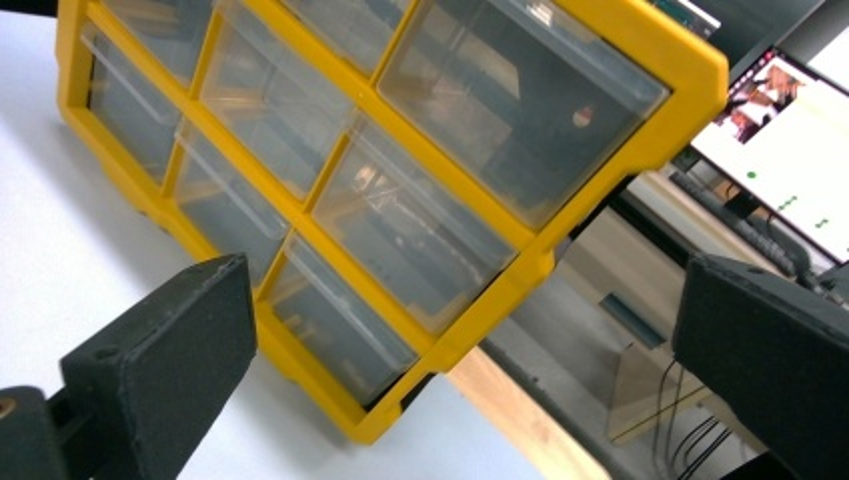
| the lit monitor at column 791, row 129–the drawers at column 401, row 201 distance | 60.1 inches |
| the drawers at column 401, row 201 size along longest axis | 4.5 inches |
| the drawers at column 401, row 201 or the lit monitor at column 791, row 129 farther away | the lit monitor |
